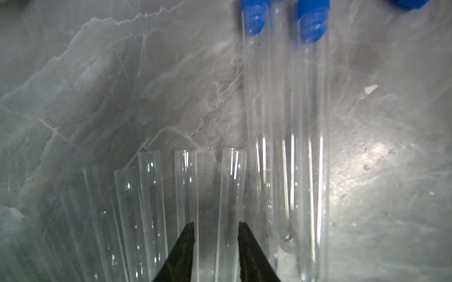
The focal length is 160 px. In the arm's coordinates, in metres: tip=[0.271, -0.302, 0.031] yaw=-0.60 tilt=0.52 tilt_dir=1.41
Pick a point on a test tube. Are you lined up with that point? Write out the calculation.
Test tube: at (234, 156)
Going straight down, the gripper lands at: (226, 217)
Error right in the picture ≈ 0.006 m
Error up in the picture ≈ 0.041 m
Picture right, in the arm's axes = (cos(yaw), sin(yaw)) = (cos(-0.60), sin(-0.60)) = (0.825, -0.565)
Picture up, in the arm's axes = (-sin(yaw), cos(yaw)) = (0.565, 0.825)
Move = error right × picture right + error up × picture up = 0.006 × (0.825, -0.565) + 0.041 × (0.565, 0.825) = (0.028, 0.030) m
Goal = tip + move = (0.271, -0.302) + (0.028, 0.030) = (0.299, -0.272) m
Distance to move = √(0.028² + 0.030²) = 0.041 m
Lined up (within 0.02 m)? 0.041 ≥ 0.02, so no
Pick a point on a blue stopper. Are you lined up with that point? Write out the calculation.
Blue stopper: at (313, 10)
Going straight down, the gripper lands at: (226, 217)
Error right in the picture ≈ 0.050 m
Error up in the picture ≈ 0.113 m
Picture right, in the arm's axes = (cos(yaw), sin(yaw)) = (cos(-0.60), sin(-0.60)) = (0.825, -0.565)
Picture up, in the arm's axes = (-sin(yaw), cos(yaw)) = (0.565, 0.825)
Move = error right × picture right + error up × picture up = 0.050 × (0.825, -0.565) + 0.113 × (0.565, 0.825) = (0.105, 0.065) m
Goal = tip + move = (0.271, -0.302) + (0.105, 0.065) = (0.376, -0.237) m
Distance to move = √(0.105² + 0.065²) = 0.123 m
Lined up (within 0.02 m)? 0.123 ≥ 0.02, so no
